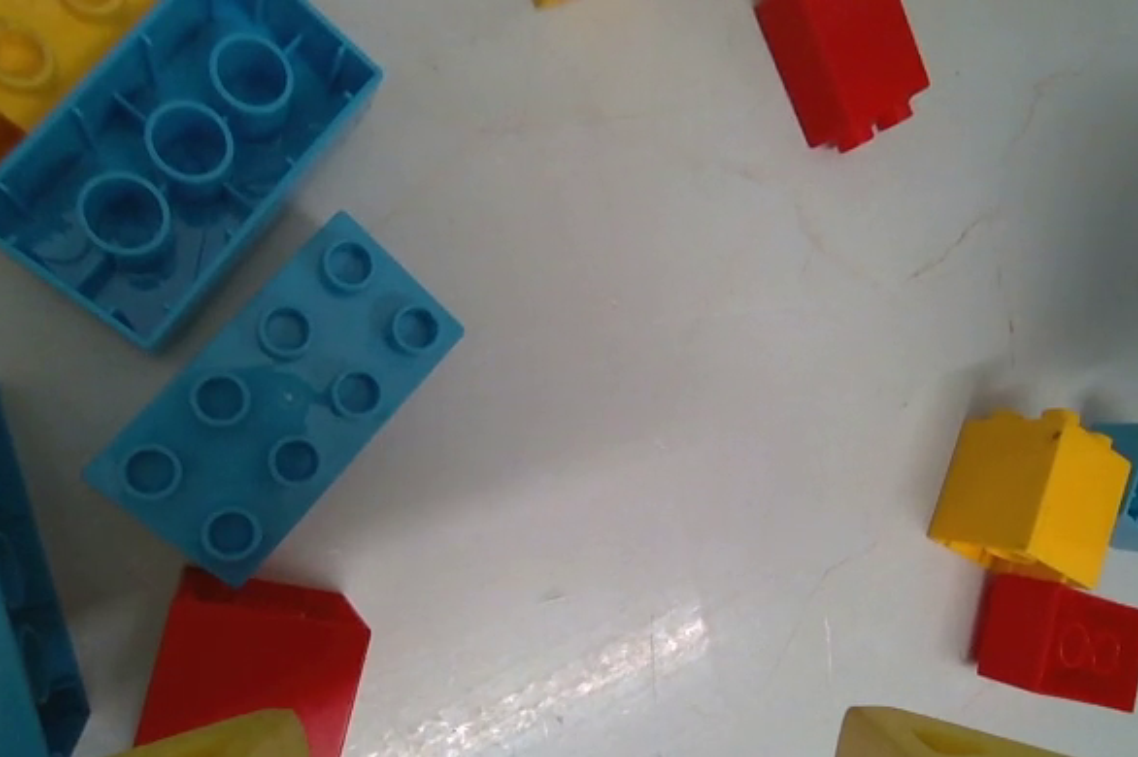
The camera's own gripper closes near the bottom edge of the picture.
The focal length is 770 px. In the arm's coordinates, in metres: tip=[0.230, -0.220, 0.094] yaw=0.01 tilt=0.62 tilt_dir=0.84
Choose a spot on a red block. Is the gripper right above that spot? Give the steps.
Red block: pixel (257, 670)
Going straight down, the gripper lands at: (413, 627)
Gap right in the picture: about -0.033 m
Gap up in the picture: about 0.002 m
Picture right, in the arm's axes = (cos(yaw), sin(yaw)) = (cos(0.01), sin(0.01)) = (1.000, 0.010)
Picture up, in the arm's axes = (-sin(yaw), cos(yaw)) = (-0.010, 1.000)
Move = gap right * picture right + gap up * picture up = -0.033 * (1.000, 0.010) + 0.002 * (-0.010, 1.000) = (-0.033, 0.002) m
Goal = tip + move = (0.230, -0.220) + (-0.033, 0.002) = (0.197, -0.218) m
Length of the move = sqrt((-0.033)^2 + 0.002^2) = 0.033 m
Lined up (within 0.02 m)? 0.033 >= 0.02, so no
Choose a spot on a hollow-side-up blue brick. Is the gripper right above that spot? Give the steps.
Hollow-side-up blue brick: pixel (169, 146)
Going straight down, the gripper lands at: (413, 627)
Gap right in the picture: about -0.045 m
Gap up in the picture: about 0.088 m
Picture right, in the arm's axes = (cos(yaw), sin(yaw)) = (cos(0.01), sin(0.01)) = (1.000, 0.010)
Picture up, in the arm's axes = (-sin(yaw), cos(yaw)) = (-0.010, 1.000)
Move = gap right * picture right + gap up * picture up = -0.045 * (1.000, 0.010) + 0.088 * (-0.010, 1.000) = (-0.046, 0.088) m
Goal = tip + move = (0.230, -0.220) + (-0.046, 0.088) = (0.184, -0.132) m
Length of the move = sqrt((-0.046)^2 + 0.088^2) = 0.099 m
Lined up (within 0.02 m)? 0.099 >= 0.02, so no
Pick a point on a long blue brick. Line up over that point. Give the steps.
Long blue brick: pixel (276, 398)
Going straight down, the gripper lands at: (413, 627)
Gap right in the picture: about -0.029 m
Gap up in the picture: about 0.046 m
Picture right, in the arm's axes = (cos(yaw), sin(yaw)) = (cos(0.01), sin(0.01)) = (1.000, 0.010)
Picture up, in the arm's axes = (-sin(yaw), cos(yaw)) = (-0.010, 1.000)
Move = gap right * picture right + gap up * picture up = -0.029 * (1.000, 0.010) + 0.046 * (-0.010, 1.000) = (-0.029, 0.046) m
Goal = tip + move = (0.230, -0.220) + (-0.029, 0.046) = (0.201, -0.174) m
Length of the move = sqrt((-0.029)^2 + 0.046^2) = 0.054 m
Already lined up (within 0.02 m)? 0.054 >= 0.02, so no
